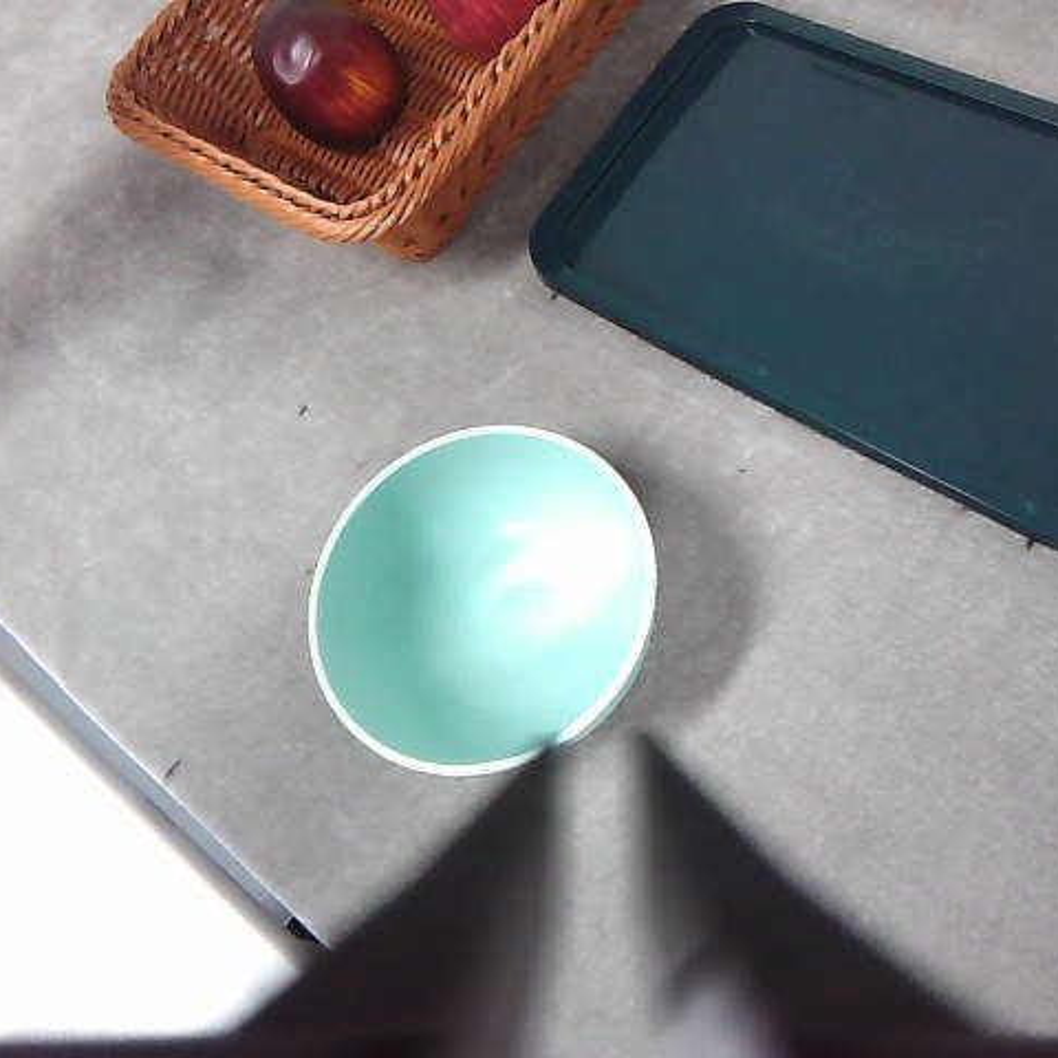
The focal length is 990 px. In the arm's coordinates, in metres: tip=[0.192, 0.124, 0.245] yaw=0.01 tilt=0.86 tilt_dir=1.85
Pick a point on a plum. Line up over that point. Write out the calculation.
Plum: pixel (329, 73)
Where the gripper would land: (793, 917)
Error right in the image ≈ -0.169 m
Error up in the image ≈ 0.343 m
Image right, in the arm's axes = (cos(yaw), sin(yaw)) = (cos(0.01), sin(0.01)) = (1.000, 0.010)
Image up, in the arm's axes = (-sin(yaw), cos(yaw)) = (-0.010, 1.000)
Move = error right · image right + error up · image up = -0.169 · (1.000, 0.010) + 0.343 · (-0.010, 1.000) = (-0.172, 0.341) m
Goal = tip + move = (0.192, 0.124) + (-0.172, 0.341) = (0.020, 0.465) m
Length of the move = √((-0.172)² + 0.341²) = 0.382 m
Lined up before the move (within 0.02 m)? 0.382 ≥ 0.02, so no
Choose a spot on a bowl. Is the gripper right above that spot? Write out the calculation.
Bowl: pixel (483, 598)
Where the gripper would land: (793, 917)
Error right in the image ≈ -0.108 m
Error up in the image ≈ 0.113 m
Image right, in the arm's axes = (cos(yaw), sin(yaw)) = (cos(0.01), sin(0.01)) = (1.000, 0.010)
Image up, in the arm's axes = (-sin(yaw), cos(yaw)) = (-0.010, 1.000)
Move = error right · image right + error up · image up = -0.108 · (1.000, 0.010) + 0.113 · (-0.010, 1.000) = (-0.109, 0.112) m
Goal = tip + move = (0.192, 0.124) + (-0.109, 0.112) = (0.083, 0.236) m
Length of the move = √((-0.109)² + 0.112²) = 0.156 m
Lined up (within 0.02 m)? 0.156 ≥ 0.02, so no
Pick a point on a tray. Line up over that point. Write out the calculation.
Tray: pixel (909, 265)
Where the gripper would land: (793, 917)
Error right in the image ≈ 0.063 m
Error up in the image ≈ 0.235 m
Image right, in the arm's axes = (cos(yaw), sin(yaw)) = (cos(0.01), sin(0.01)) = (1.000, 0.010)
Image up, in the arm's axes = (-sin(yaw), cos(yaw)) = (-0.010, 1.000)
Move = error right · image right + error up · image up = 0.063 · (1.000, 0.010) + 0.235 · (-0.010, 1.000) = (0.061, 0.236) m
Goal = tip + move = (0.192, 0.124) + (0.061, 0.236) = (0.253, 0.360) m
Length of the move = √(0.061² + 0.236²) = 0.244 m
Lined up before the move (within 0.02 m)? 0.244 ≥ 0.02, so no
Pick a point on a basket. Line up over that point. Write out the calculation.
Basket: pixel (375, 217)
Where the gripper would land: (793, 917)
Error right in the image ≈ -0.135 m
Error up in the image ≈ 0.249 m
Image right, in the arm's axes = (cos(yaw), sin(yaw)) = (cos(0.01), sin(0.01)) = (1.000, 0.010)
Image up, in the arm's axes = (-sin(yaw), cos(yaw)) = (-0.010, 1.000)
Move = error right · image right + error up · image up = -0.135 · (1.000, 0.010) + 0.249 · (-0.010, 1.000) = (-0.137, 0.248) m
Goal = tip + move = (0.192, 0.124) + (-0.137, 0.248) = (0.055, 0.372) m
Length of the move = √((-0.137)² + 0.248²) = 0.283 m
Lined up before the move (within 0.02 m)? 0.283 ≥ 0.02, so no
